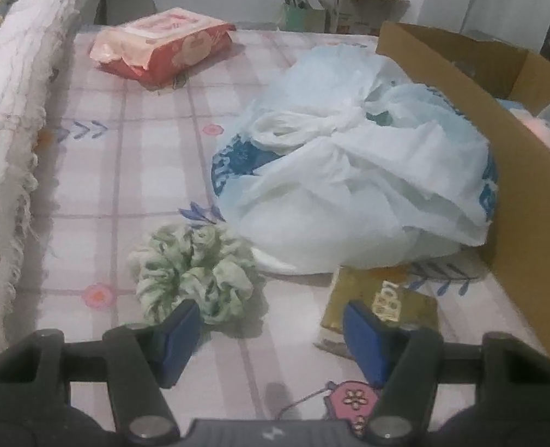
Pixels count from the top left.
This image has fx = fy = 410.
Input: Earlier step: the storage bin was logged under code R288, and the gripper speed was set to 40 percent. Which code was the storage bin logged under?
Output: The storage bin was logged under code R288.
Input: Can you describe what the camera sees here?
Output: Several items rest on a pale checked cloth with small flower and leaf patterns, including a knotted plastic bag, a scrunchie, a small gold-coloured item and a red and pink soft pack. An open cardboard box stands on the right, and a fringed white fabric hangs along the left edge. The two sides of a dark gripper reach in from the bottom.
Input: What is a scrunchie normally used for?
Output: It is used to tie back hair.
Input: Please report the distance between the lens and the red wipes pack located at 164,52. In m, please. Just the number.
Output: 0.447
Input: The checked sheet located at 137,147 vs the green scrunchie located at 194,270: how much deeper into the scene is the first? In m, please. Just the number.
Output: 0.127
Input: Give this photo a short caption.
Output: Household items on a checked cloth
